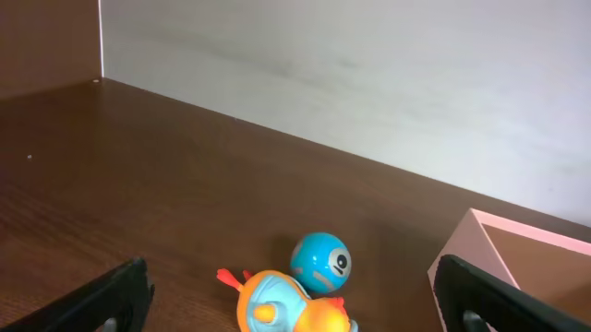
Q1. What's nearer the fingertips, the blue ball @ 320,257 or the orange-and-blue duck toy @ 278,309?
1: the blue ball
2: the orange-and-blue duck toy
A1. 2

